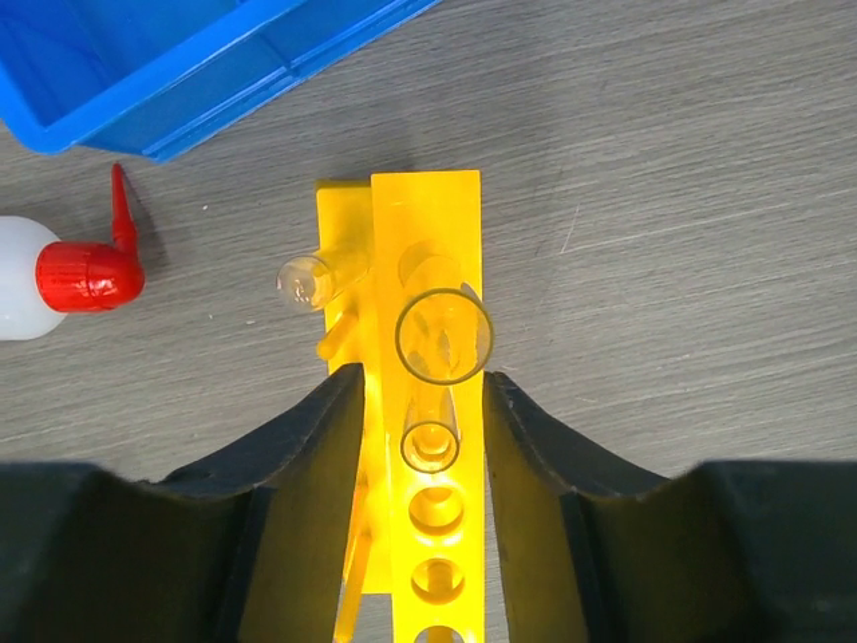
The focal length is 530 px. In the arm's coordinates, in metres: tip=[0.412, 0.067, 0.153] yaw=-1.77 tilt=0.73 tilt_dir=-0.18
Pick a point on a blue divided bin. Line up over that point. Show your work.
Blue divided bin: pixel (131, 77)
Spot straight below the gripper: (422, 369)
Offset right in the image ≈ -0.103 m
Offset up in the image ≈ 0.096 m
Image right, in the arm's axes = (cos(yaw), sin(yaw)) = (cos(-1.77), sin(-1.77)) = (-0.198, -0.980)
Image up, in the arm's axes = (-sin(yaw), cos(yaw)) = (0.980, -0.198)
Move = offset right × image right + offset up × image up = -0.103 × (-0.198, -0.980) + 0.096 × (0.980, -0.198) = (0.114, 0.082) m
Target = tip + move = (0.412, 0.067) + (0.114, 0.082) = (0.526, 0.149) m
Length of the move = √(0.114² + 0.082²) = 0.140 m
Lined up before moving (within 0.02 m)? 0.140 ≥ 0.02, so no
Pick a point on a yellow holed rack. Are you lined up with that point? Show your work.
Yellow holed rack: pixel (418, 523)
Spot straight below the gripper: (422, 369)
Offset right in the image ≈ -0.003 m
Offset up in the image ≈ -0.071 m
Image right, in the arm's axes = (cos(yaw), sin(yaw)) = (cos(-1.77), sin(-1.77)) = (-0.198, -0.980)
Image up, in the arm's axes = (-sin(yaw), cos(yaw)) = (0.980, -0.198)
Move = offset right × image right + offset up × image up = -0.003 × (-0.198, -0.980) + (-0.071) × (0.980, -0.198) = (-0.069, 0.017) m
Target = tip + move = (0.412, 0.067) + (-0.069, 0.017) = (0.343, 0.084) m
Length of the move = √((-0.069)² + 0.017²) = 0.071 m
Lined up (within 0.02 m)? 0.071 ≥ 0.02, so no
